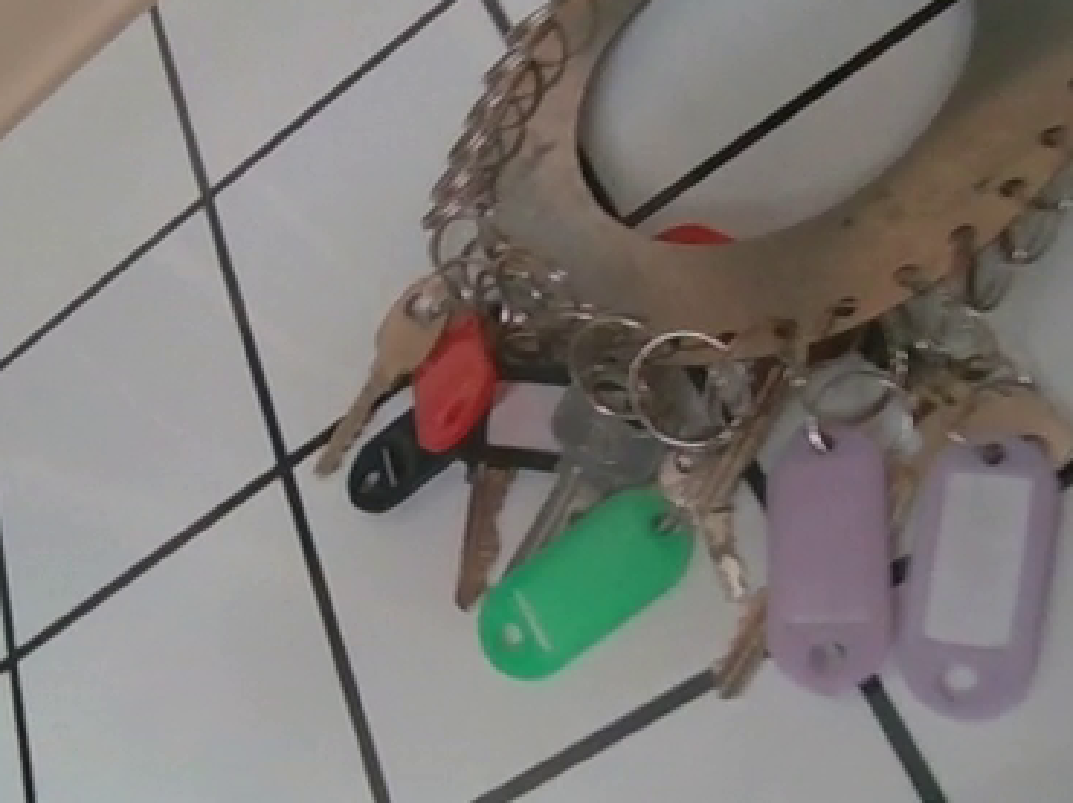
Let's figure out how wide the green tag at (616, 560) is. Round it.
Around 2 centimetres across.

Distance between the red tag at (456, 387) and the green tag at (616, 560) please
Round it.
About 5 centimetres apart.

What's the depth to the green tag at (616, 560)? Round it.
Depth: 22 centimetres.

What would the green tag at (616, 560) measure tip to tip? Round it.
5 centimetres, roughly.

